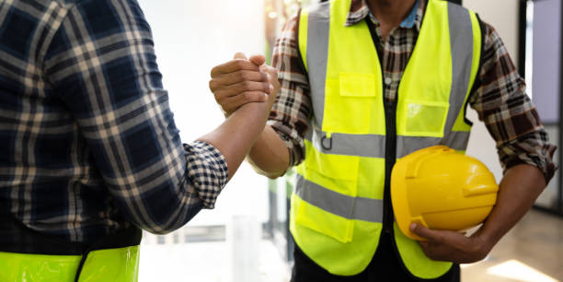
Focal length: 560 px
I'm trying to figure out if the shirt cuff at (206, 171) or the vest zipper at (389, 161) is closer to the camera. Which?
the shirt cuff
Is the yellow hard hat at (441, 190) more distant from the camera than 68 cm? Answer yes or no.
yes
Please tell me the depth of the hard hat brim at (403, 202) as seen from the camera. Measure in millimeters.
about 1158 mm
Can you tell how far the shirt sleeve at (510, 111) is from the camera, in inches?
about 50 in
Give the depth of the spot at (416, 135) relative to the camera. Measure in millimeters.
about 1230 mm
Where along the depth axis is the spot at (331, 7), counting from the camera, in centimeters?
about 132 cm
